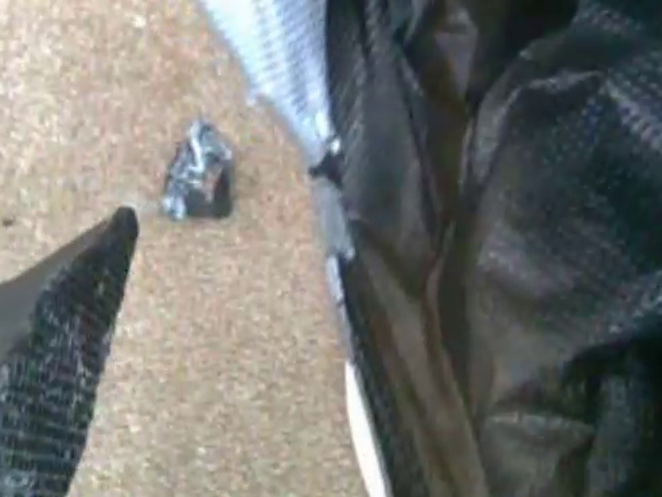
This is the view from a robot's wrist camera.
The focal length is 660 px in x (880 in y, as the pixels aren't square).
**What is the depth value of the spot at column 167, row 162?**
36.3 cm

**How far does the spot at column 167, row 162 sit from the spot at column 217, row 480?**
12.9 cm

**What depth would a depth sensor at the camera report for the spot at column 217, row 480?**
33.6 cm

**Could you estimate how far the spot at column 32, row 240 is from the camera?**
34.1 cm

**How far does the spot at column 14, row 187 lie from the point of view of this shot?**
34.4 cm

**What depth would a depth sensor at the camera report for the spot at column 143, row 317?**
34.4 cm

